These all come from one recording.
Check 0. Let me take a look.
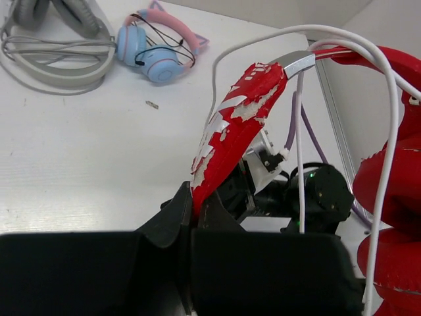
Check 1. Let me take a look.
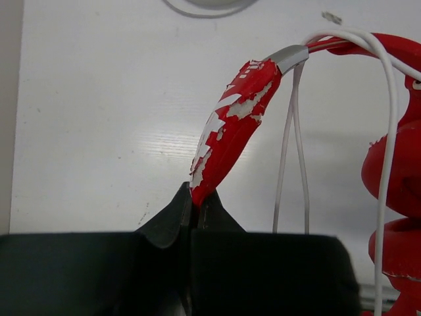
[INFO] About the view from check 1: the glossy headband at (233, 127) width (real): 0.020 meters
